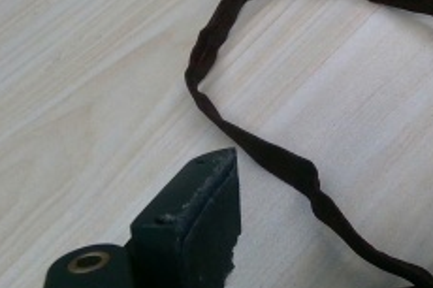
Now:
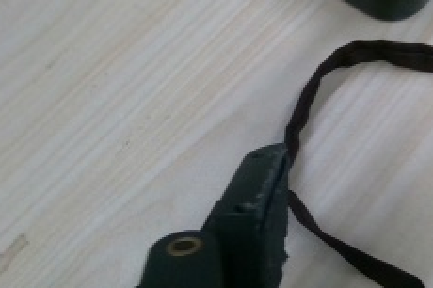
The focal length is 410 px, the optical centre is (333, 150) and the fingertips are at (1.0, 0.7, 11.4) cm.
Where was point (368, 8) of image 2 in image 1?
out of view
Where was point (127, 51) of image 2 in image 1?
out of view
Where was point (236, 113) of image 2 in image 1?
[163, 33]
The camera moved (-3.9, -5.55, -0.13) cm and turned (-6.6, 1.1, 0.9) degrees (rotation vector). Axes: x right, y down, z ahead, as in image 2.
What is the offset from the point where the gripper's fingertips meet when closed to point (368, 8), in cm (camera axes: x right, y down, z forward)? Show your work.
Match in image 1: out of view, so can't triangulate
Depth by eye ≈ 17.8 cm
Right of the camera = (x - centre x) * depth / focal length = (368 - 333) * 17.8 / 410 = 1.5 cm
Down from the camera = (y - centre y) * depth / focal length = (8 - 150) * 17.8 / 410 = -6.2 cm
From the fingertips = (right, down, depth) - fingertips = (1.5, -6.2, 17.8) - (1.0, 0.7, 11.4) = (0.5, -6.9, 6.4) cm
Between the fingers? no
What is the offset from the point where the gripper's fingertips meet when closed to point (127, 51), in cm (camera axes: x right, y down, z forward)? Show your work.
Match in image 1: out of view, so can't triangulate
Depth by eye ≈ 18.7 cm
Right of the camera = (x - centre x) * depth / focal length = (127 - 333) * 18.7 / 410 = -9.4 cm
Down from the camera = (y - centre y) * depth / focal length = (51 - 150) * 18.7 / 410 = -4.5 cm
From the fingertips = (right, down, depth) - fingertips = (-9.4, -4.5, 18.7) - (1.0, 0.7, 11.4) = (-10.4, -5.2, 7.3) cm
Between the fingers? no
